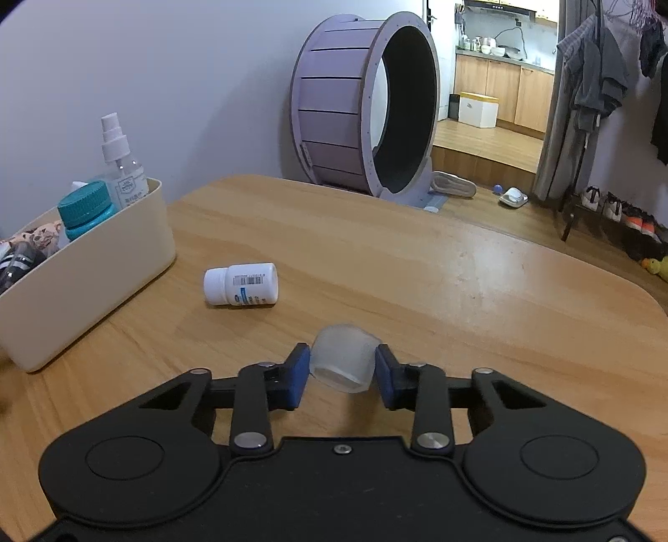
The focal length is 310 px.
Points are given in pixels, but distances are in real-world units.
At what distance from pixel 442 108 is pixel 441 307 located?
295.3 cm

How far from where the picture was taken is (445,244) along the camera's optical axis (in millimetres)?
265

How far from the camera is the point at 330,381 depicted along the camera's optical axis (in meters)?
0.142

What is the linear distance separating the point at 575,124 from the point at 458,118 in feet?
5.640

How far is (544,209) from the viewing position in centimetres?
152.4

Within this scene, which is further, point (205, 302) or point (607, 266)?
point (607, 266)

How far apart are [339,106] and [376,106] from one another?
30.28 inches

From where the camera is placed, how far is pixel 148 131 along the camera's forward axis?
2.173 feet

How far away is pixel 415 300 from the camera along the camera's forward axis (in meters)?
0.210

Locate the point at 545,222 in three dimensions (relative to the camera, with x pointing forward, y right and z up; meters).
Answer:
(1.396, 1.094, 0.291)

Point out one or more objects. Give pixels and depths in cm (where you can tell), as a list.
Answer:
- clear spray bottle [121,166]
- teal-capped bottle [85,208]: 15.9 cm
- tabletop [418,258]: 24.9 cm
- small frosted translucent cap [342,358]: 13.8 cm
- white pill bottle [241,284]: 19.4 cm
- cream storage bin [96,267]: 17.1 cm

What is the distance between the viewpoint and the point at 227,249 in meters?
0.264

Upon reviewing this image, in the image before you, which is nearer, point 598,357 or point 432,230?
point 598,357

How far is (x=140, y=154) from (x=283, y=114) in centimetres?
58.7

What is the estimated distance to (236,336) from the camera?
18.6 centimetres

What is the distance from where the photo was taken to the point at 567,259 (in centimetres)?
25.3

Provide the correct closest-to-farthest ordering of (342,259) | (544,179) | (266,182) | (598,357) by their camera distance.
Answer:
(598,357) → (342,259) → (266,182) → (544,179)

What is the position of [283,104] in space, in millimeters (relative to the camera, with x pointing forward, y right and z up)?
(1047, -222, 658)
